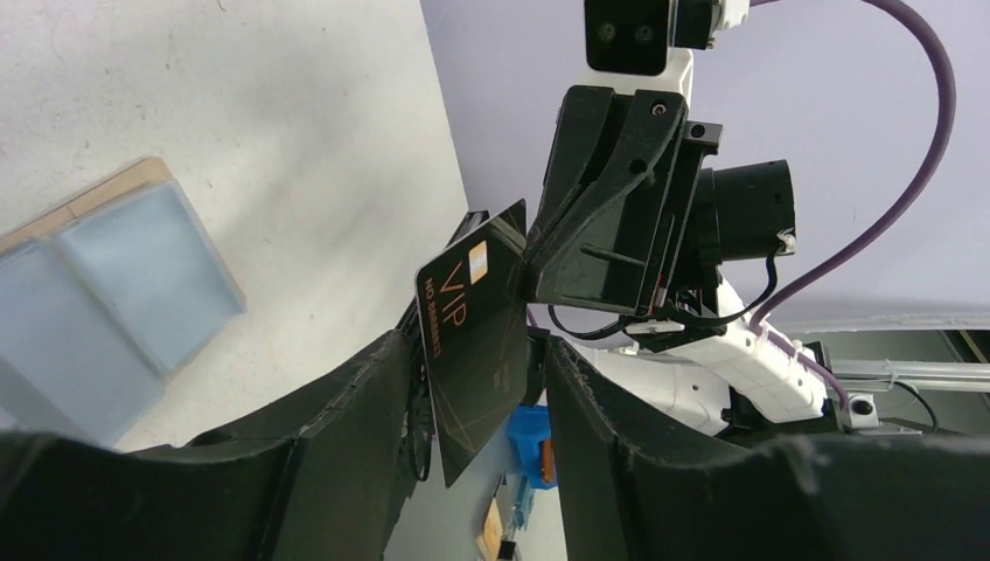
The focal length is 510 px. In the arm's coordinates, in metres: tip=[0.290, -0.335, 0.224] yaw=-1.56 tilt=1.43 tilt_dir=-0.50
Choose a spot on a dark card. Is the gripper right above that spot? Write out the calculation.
Dark card: pixel (468, 283)
Going straight down, the gripper lands at: (454, 344)
Offset right in the picture ≈ -0.003 m
Offset up in the picture ≈ 0.018 m
Picture right, in the arm's axes = (cos(yaw), sin(yaw)) = (cos(-1.56), sin(-1.56)) = (0.011, -1.000)
Picture up, in the arm's axes = (-sin(yaw), cos(yaw)) = (1.000, 0.011)
Move = offset right × picture right + offset up × picture up = -0.003 × (0.011, -1.000) + 0.018 × (1.000, 0.011) = (0.018, 0.003) m
Goal = tip + move = (0.290, -0.335) + (0.018, 0.003) = (0.308, -0.332) m
Length of the move = √(0.018² + 0.003²) = 0.018 m
Lined up (within 0.02 m)? 0.018 < 0.02, so yes
